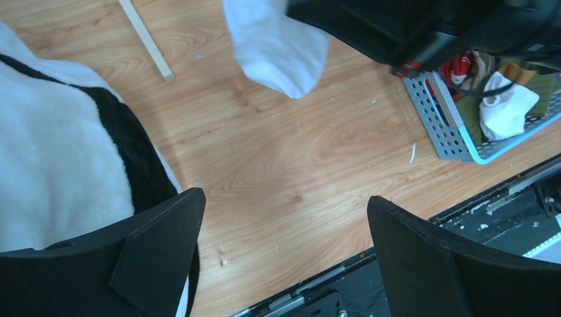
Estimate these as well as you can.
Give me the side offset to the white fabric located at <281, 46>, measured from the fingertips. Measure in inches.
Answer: Left 0.2 in.
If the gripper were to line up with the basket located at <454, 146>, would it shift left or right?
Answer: Right.
